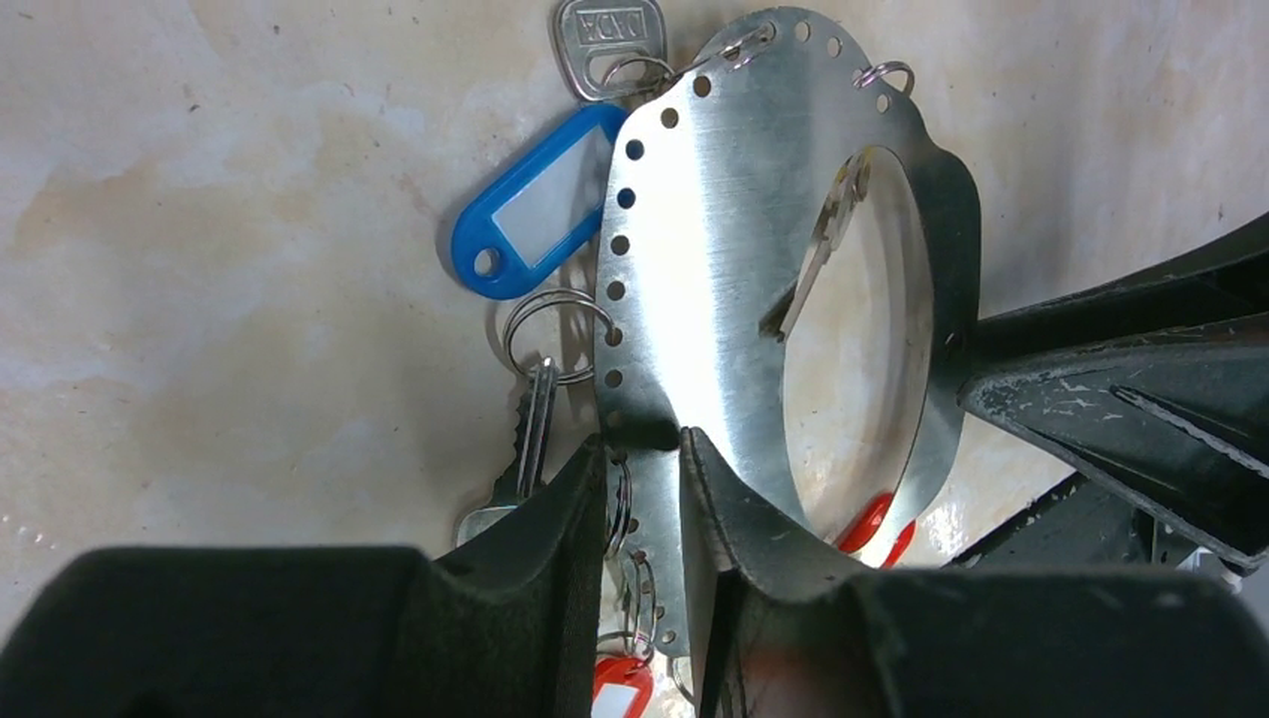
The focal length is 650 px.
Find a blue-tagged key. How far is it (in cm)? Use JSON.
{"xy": [521, 228], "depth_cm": 12.7}
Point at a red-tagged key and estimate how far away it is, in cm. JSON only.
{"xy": [623, 676], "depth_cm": 16.6}
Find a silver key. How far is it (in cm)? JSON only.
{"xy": [600, 29], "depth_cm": 13.2}
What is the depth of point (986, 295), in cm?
21.6
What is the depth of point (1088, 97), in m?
0.22
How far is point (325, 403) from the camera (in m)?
0.12
